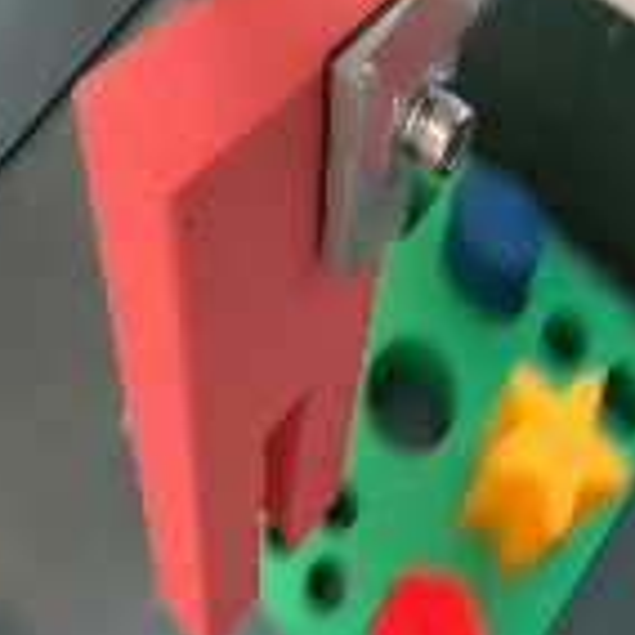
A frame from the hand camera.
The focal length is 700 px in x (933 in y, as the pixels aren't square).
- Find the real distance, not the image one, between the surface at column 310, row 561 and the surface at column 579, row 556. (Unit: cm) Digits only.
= 13.9
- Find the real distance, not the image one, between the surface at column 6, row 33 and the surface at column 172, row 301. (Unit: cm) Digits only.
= 46.4
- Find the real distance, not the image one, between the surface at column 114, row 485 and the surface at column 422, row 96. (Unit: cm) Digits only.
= 37.4
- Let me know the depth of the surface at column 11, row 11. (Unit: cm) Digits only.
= 50.4
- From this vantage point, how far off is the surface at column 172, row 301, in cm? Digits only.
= 11.9
